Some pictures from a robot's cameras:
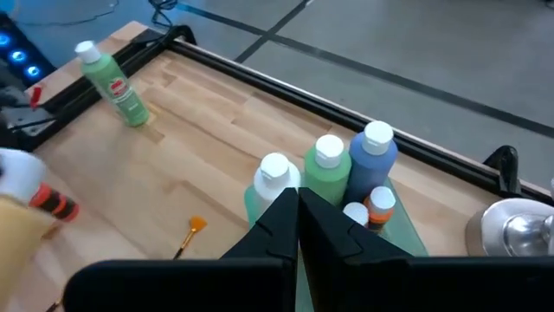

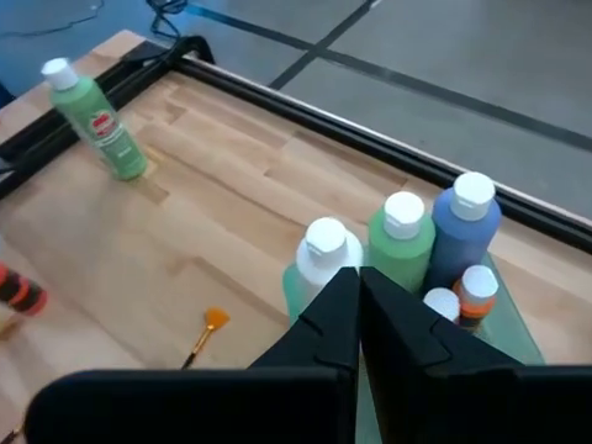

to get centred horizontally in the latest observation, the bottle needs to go right.
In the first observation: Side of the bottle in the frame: left.
